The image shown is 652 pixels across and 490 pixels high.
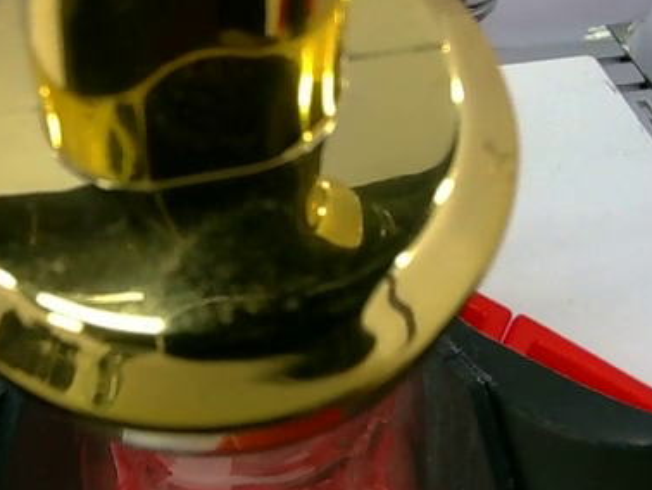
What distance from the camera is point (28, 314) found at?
0.060 meters

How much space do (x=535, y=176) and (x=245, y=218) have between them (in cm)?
40.9

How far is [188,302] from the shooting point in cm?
6.2

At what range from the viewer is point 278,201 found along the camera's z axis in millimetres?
67

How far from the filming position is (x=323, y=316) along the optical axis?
6.5 centimetres

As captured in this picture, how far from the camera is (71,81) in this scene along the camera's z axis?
0.061m

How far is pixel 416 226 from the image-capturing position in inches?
2.79

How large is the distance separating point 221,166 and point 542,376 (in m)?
0.054

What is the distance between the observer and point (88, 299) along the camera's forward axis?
0.199 ft

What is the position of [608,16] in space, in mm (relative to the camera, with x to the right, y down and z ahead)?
(218, -178, 540)

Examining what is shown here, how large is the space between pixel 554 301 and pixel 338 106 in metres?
0.353

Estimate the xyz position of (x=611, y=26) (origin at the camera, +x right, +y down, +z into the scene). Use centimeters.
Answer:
(22.4, -17.3, 55.0)

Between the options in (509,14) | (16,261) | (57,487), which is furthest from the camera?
(509,14)

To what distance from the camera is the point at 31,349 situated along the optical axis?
6.0 cm

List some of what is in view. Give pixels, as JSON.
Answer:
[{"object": "tall clear glass bottle", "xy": [206, 237]}]

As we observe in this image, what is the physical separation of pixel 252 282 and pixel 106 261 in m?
0.014

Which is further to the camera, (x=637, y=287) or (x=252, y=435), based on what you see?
(x=637, y=287)
